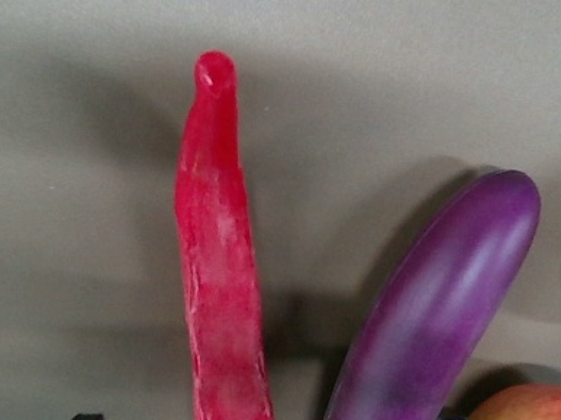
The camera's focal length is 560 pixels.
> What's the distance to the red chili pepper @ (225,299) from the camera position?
18.8 cm.
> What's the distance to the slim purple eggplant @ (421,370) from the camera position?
18.6 cm.
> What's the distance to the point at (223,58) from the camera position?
16.3 cm.
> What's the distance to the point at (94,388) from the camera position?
21.4 cm.
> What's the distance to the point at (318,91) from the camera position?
18.6 cm.
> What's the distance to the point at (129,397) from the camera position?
21.8 cm.
